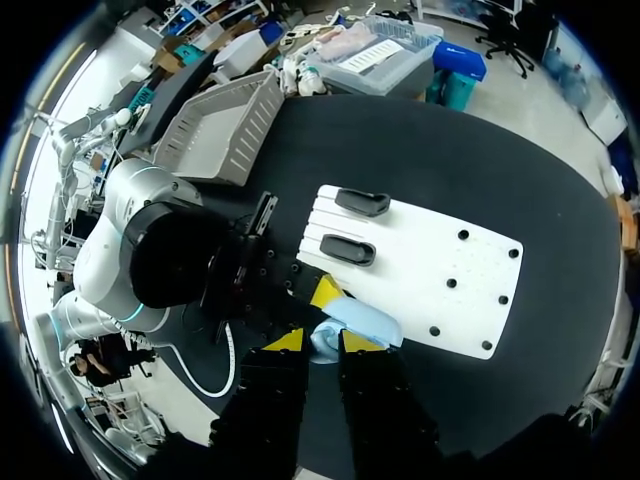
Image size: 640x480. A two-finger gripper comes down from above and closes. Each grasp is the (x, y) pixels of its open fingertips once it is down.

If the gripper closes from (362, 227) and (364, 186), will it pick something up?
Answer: Yes

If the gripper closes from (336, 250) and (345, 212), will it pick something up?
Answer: No

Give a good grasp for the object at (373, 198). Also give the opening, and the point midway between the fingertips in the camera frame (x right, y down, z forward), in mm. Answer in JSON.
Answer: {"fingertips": [[359, 224], [368, 189]], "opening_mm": 48, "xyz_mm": [49, -56, 256]}

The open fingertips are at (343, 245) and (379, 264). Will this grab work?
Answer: No

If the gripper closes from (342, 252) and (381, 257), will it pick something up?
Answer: No

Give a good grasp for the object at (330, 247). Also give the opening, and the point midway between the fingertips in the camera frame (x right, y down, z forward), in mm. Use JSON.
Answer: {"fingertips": [[344, 271], [356, 232]], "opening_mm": 49, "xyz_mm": [32, 1, 255]}

